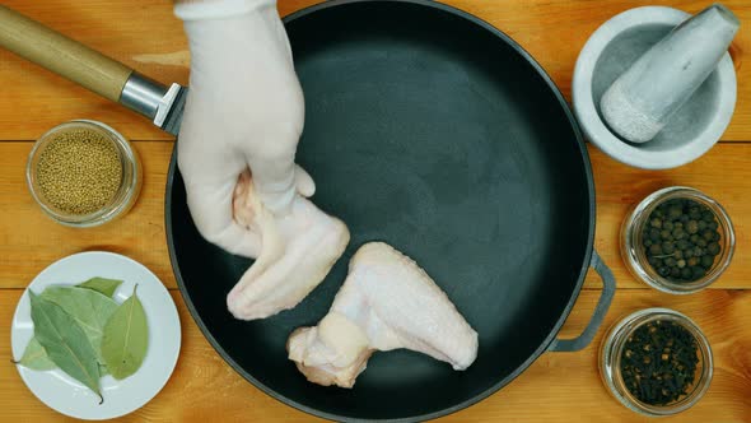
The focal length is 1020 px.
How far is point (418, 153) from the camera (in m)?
0.675
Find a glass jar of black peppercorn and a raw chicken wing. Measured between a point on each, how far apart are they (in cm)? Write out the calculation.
Glass jar of black peppercorn: pixel (677, 240), depth ≈ 65.6 cm
Raw chicken wing: pixel (381, 321), depth ≈ 65.1 cm
Difference across the image ≈ 19.8 cm
Depth difference = 65.6 - 65.1 = 0.5 cm
Distance = √(difference across the image² + depth difference²) = √(19.8² + 0.5²) = 19.8 cm
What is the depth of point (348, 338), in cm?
63.5
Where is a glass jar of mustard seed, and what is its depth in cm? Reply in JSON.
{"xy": [84, 173], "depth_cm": 65.3}
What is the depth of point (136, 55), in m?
0.671
